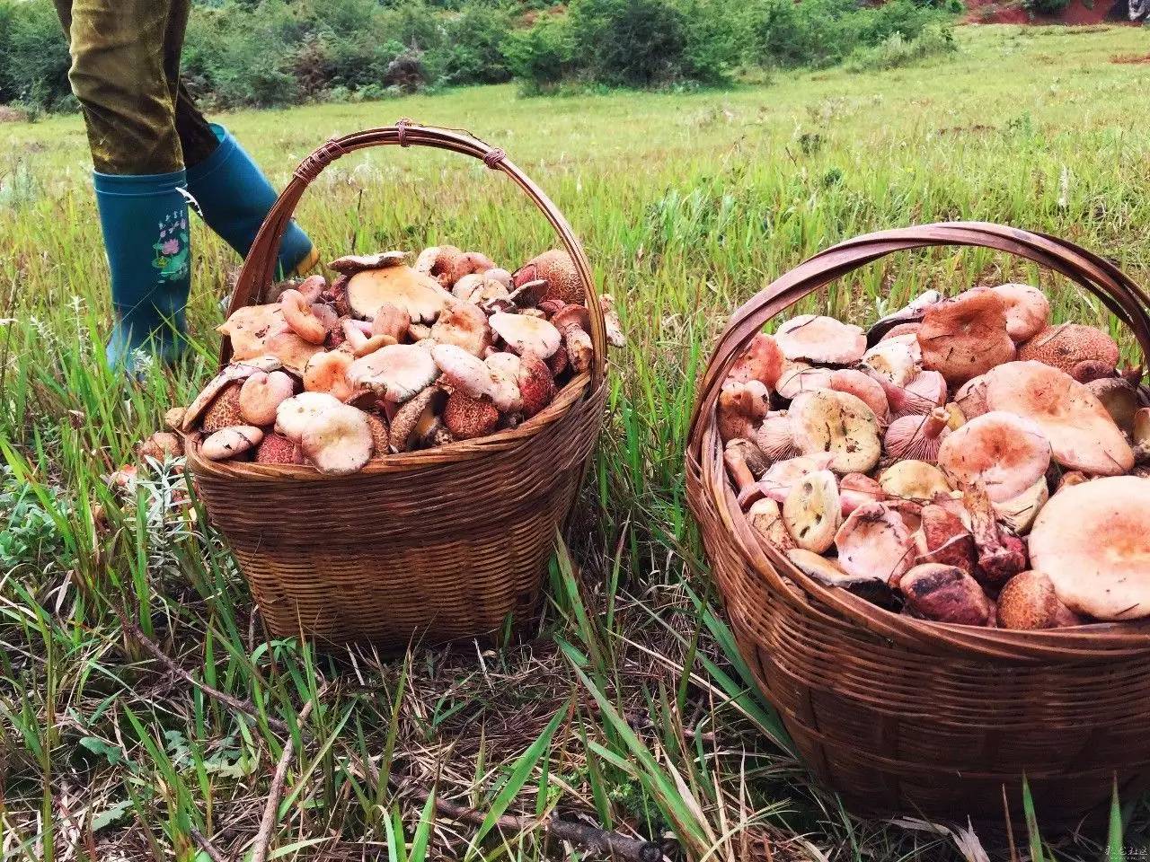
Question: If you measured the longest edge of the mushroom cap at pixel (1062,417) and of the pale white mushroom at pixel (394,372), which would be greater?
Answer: mushroom cap

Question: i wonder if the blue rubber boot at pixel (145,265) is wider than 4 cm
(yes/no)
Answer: Yes

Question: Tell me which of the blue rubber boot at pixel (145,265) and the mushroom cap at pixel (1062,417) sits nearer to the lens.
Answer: mushroom cap

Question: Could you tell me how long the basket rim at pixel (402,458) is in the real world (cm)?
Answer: 33.0

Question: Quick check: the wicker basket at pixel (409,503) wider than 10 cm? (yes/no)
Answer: Yes

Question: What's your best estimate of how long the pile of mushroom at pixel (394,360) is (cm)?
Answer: 38.2

